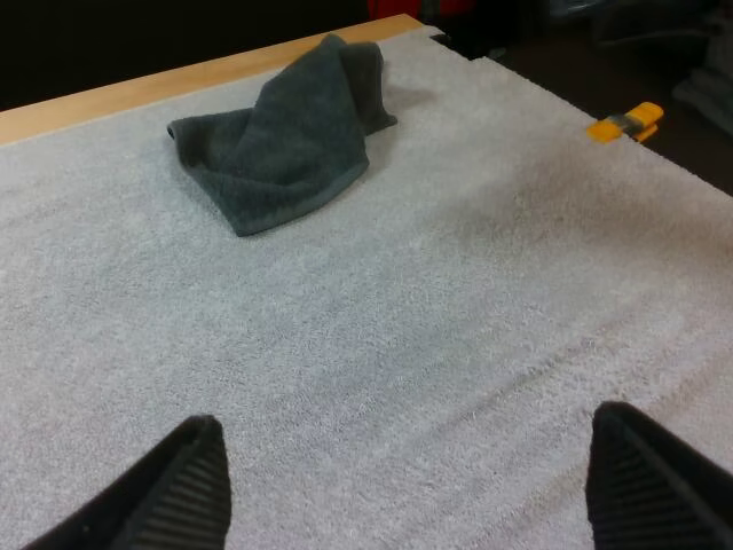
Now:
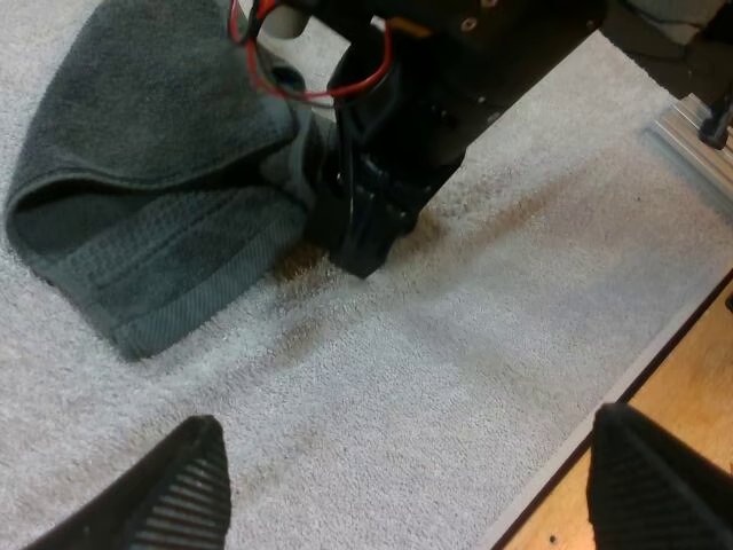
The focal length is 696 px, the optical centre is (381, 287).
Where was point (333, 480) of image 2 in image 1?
out of view
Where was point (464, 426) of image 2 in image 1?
out of view
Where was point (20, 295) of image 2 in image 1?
hidden
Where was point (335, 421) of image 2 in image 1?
out of view
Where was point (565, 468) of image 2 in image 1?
out of view
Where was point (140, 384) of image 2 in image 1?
out of view
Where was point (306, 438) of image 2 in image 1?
out of view
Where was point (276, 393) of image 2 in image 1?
out of view
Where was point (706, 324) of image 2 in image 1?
out of view
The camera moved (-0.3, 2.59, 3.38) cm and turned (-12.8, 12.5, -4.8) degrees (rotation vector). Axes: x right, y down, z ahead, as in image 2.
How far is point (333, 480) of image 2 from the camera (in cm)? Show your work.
Match in image 1: out of view, so can't triangulate
Estimated depth ≈ 33.9 cm
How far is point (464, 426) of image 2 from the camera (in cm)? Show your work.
Match in image 1: out of view, so can't triangulate
Estimated depth ≈ 37.9 cm
